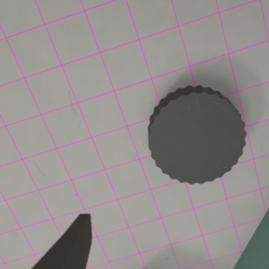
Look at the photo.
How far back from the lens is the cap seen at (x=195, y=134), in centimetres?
19.1 centimetres
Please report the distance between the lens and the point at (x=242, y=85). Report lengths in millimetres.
198 millimetres
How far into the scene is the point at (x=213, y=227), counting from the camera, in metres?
0.230 metres
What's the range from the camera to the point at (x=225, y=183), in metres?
0.219 metres
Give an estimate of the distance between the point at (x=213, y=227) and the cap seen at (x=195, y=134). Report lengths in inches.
2.9 inches
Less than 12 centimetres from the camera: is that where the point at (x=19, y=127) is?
No
